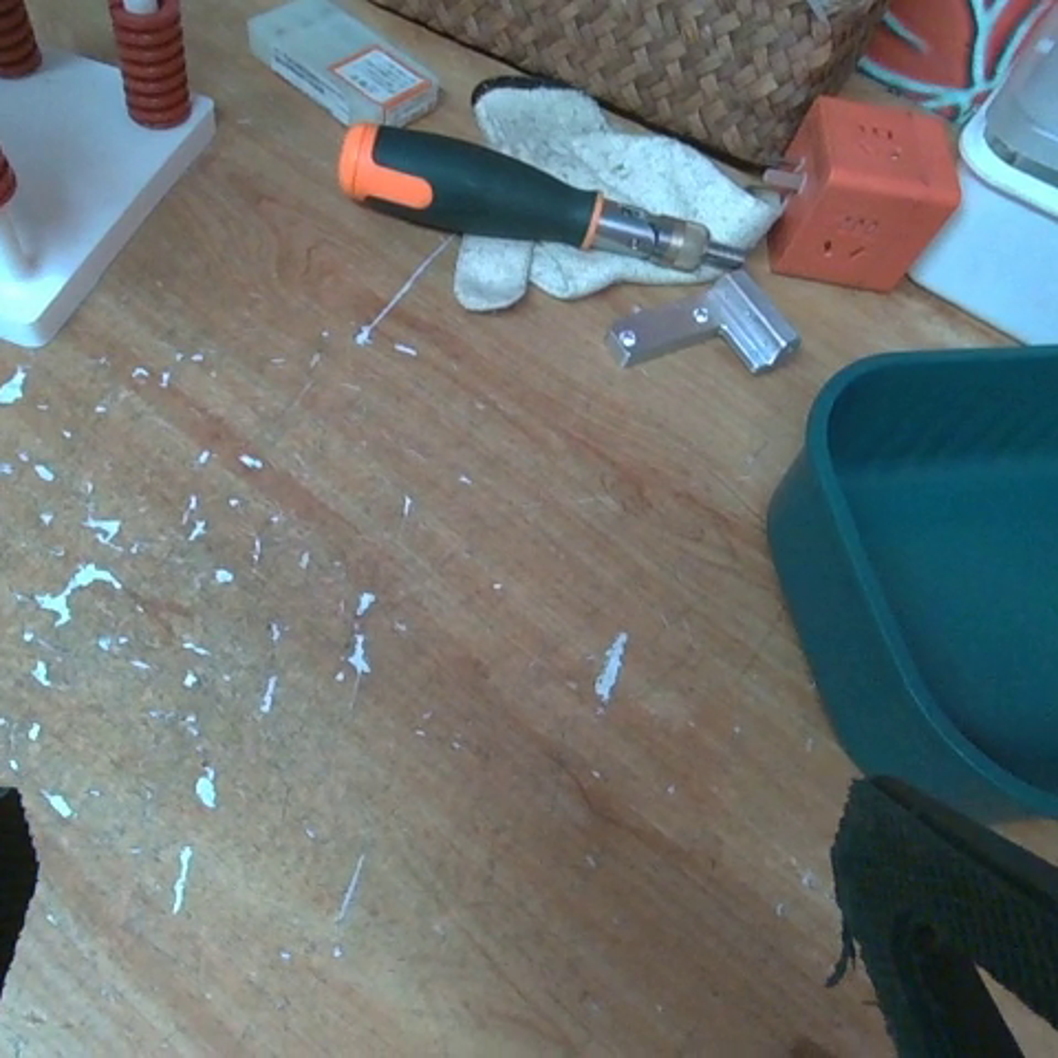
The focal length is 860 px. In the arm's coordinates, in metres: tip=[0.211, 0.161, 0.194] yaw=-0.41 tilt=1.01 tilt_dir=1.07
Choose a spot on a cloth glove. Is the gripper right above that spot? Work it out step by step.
Cloth glove: at (543, 122)
Going straight down, the gripper lands at: (360, 949)
Offset right in the image ≈ 0.077 m
Offset up in the image ≈ 0.382 m
Image right, in the arm's axes = (cos(yaw), sin(yaw)) = (cos(-0.41), sin(-0.41)) = (0.917, -0.399)
Image up, in the arm's axes = (-sin(yaw), cos(yaw)) = (0.399, 0.917)
Move = offset right × image right + offset up × image up = 0.077 × (0.917, -0.399) + 0.382 × (0.399, 0.917) = (0.223, 0.320) m
Goal = tip + move = (0.211, 0.161) + (0.223, 0.320) = (0.434, 0.481) m
Length of the move = √(0.223² + 0.320²) = 0.390 m
Lined up (within 0.02 m)? 0.390 ≥ 0.02, so no
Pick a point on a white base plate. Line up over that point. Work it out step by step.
White base plate: at (95, 170)
Going straight down, the gripper lands at: (360, 949)
Offset right in the image ≈ -0.132 m
Offset up in the image ≈ 0.309 m
Image right, in the arm's axes = (cos(yaw), sin(yaw)) = (cos(-0.41), sin(-0.41)) = (0.917, -0.399)
Image up, in the arm's axes = (-sin(yaw), cos(yaw)) = (0.399, 0.917)
Move = offset right × image right + offset up × image up = -0.132 × (0.917, -0.399) + 0.309 × (0.399, 0.917) = (0.002, 0.336) m
Goal = tip + move = (0.211, 0.161) + (0.002, 0.336) = (0.213, 0.497) m
Length of the move = √(0.002² + 0.336²) = 0.336 m
Already lined up (within 0.02 m)? 0.336 ≥ 0.02, so no
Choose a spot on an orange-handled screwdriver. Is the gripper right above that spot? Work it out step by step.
Orange-handled screwdriver: at (424, 177)
Going straight down, the gripper lands at: (360, 949)
Offset right in the image ≈ 0.013 m
Offset up in the image ≈ 0.297 m
Image right, in the arm's axes = (cos(yaw), sin(yaw)) = (cos(-0.41), sin(-0.41)) = (0.917, -0.399)
Image up, in the arm's axes = (-sin(yaw), cos(yaw)) = (0.399, 0.917)
Move = offset right × image right + offset up × image up = 0.013 × (0.917, -0.399) + 0.297 × (0.399, 0.917) = (0.130, 0.267) m
Goal = tip + move = (0.211, 0.161) + (0.130, 0.267) = (0.341, 0.428) m
Length of the move = √(0.130² + 0.267²) = 0.297 m
Lined up (within 0.02 m)? 0.297 ≥ 0.02, so no
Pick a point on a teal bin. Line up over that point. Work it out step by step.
Teal bin: at (953, 512)
Going straight down, the gripper lands at: (360, 949)
Offset right in the image ≈ 0.237 m
Offset up in the image ≈ 0.163 m
Image right, in the arm's axes = (cos(yaw), sin(yaw)) = (cos(-0.41), sin(-0.41)) = (0.917, -0.399)
Image up, in the arm's axes = (-sin(yaw), cos(yaw)) = (0.399, 0.917)
Move = offset right × image right + offset up × image up = 0.237 × (0.917, -0.399) + 0.163 × (0.399, 0.917) = (0.282, 0.055) m
Goal = tip + move = (0.211, 0.161) + (0.282, 0.055) = (0.493, 0.216) m
Length of the move = √(0.282² + 0.055²) = 0.287 m
Already lined up (within 0.02 m)? 0.287 ≥ 0.02, so no
